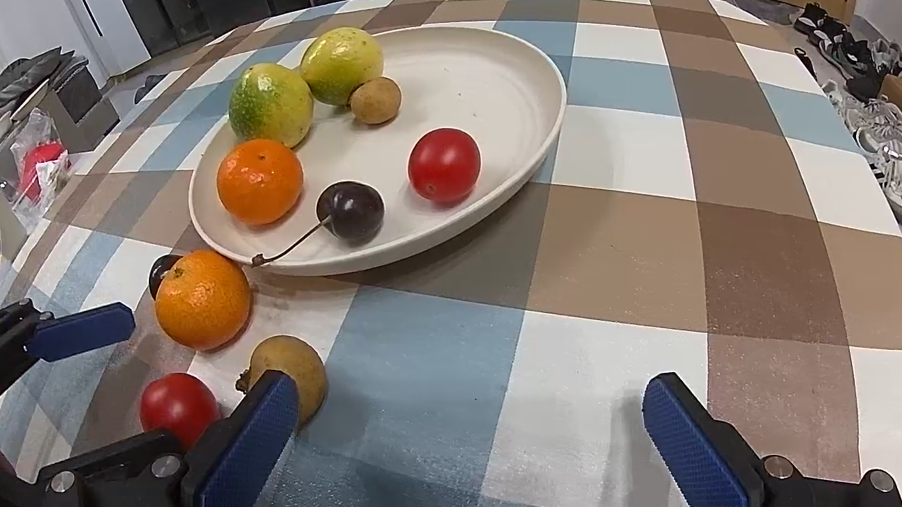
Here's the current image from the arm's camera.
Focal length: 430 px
- What would you say the width of the red tomato at (444,165) is? No need to be exact.
- 3cm.
- Which of these two is further from the camera: the white plate at (486,84), the red tomato at (444,165)?
- The white plate.
